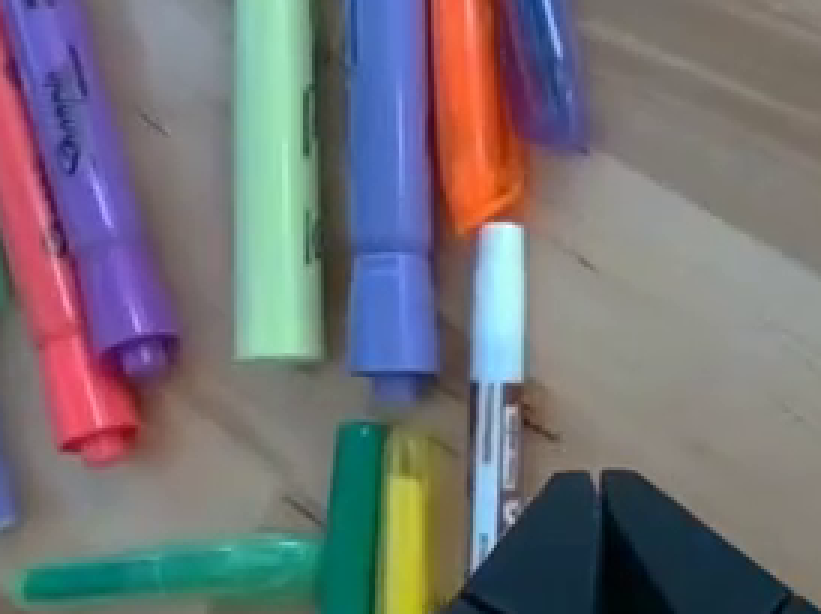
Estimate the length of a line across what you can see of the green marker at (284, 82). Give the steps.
Real size: about 1.6 cm
Edge pixels: (236, 82), (314, 82)
Size in the image = 314 - 236 = 78 px
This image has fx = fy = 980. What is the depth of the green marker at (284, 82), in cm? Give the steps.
Distance = focal length * real size / size in the image = 980 * 1.6 / 78 = 20.1 cm
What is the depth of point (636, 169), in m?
0.18
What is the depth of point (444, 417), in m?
0.20
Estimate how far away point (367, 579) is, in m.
0.19
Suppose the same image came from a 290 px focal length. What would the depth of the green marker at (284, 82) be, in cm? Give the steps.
Distance = focal length * real size / size in the image = 290 * 1.6 / 78 = 5.9 cm
